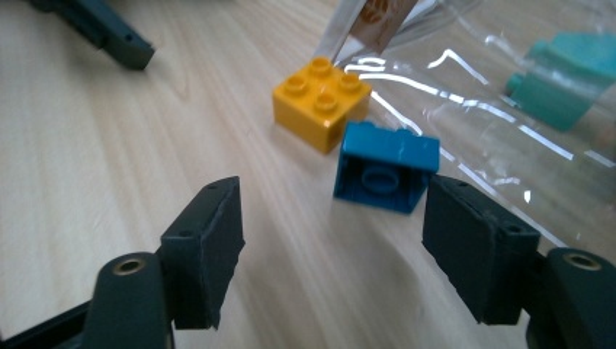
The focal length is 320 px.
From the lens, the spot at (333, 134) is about 13.2 centimetres away.
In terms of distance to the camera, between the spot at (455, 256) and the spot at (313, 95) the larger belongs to the spot at (313, 95).
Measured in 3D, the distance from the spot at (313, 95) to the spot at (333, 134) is 1.9 centimetres.
